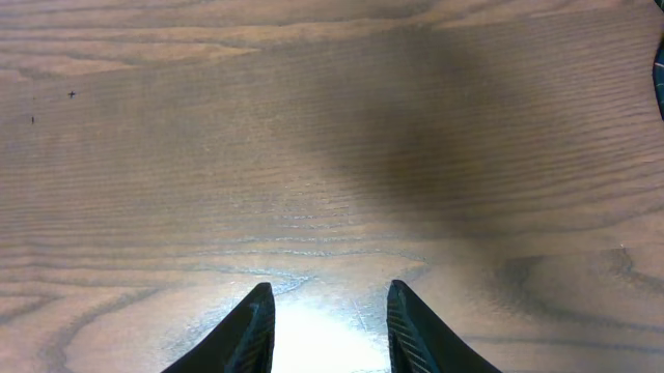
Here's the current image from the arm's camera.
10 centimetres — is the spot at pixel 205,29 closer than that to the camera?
no
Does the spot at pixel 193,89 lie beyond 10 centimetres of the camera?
yes
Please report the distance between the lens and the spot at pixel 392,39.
As far as I can tell, the spot at pixel 392,39 is 26.5 centimetres from the camera.
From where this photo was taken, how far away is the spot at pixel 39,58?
In camera coordinates, the spot at pixel 39,58 has a depth of 28.5 centimetres.
